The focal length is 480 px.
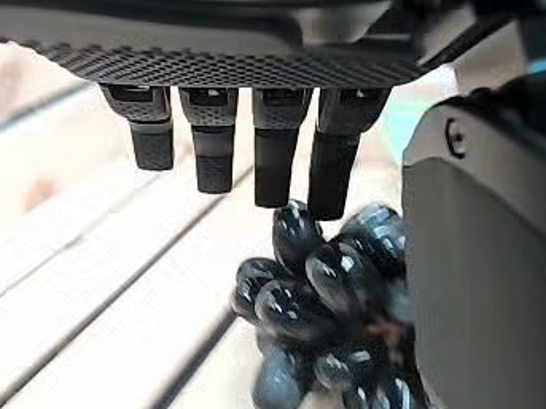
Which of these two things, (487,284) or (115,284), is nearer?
(487,284)

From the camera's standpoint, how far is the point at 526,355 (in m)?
0.065

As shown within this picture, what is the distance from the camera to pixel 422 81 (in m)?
0.273

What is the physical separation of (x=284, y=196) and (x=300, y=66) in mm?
84

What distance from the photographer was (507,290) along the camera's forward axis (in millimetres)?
65

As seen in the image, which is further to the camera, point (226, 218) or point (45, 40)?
point (226, 218)

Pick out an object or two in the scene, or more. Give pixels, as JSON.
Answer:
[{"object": "black grapes", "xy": [323, 327]}]

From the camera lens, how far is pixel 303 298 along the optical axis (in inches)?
6.66

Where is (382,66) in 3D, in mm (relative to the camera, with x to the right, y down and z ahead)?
(17, -22, 78)

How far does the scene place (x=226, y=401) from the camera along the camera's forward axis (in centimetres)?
18.1

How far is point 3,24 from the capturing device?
0.182 feet

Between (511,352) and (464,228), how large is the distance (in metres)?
0.018

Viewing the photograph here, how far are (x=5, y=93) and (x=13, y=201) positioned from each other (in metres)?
0.071

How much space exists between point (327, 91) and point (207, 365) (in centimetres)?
12.6

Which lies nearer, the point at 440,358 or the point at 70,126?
the point at 440,358

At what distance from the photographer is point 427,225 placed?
0.079 m

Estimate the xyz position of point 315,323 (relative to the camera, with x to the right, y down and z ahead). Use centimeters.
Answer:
(1.5, 4.1, 16.4)

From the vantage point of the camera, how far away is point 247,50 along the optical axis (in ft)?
0.217
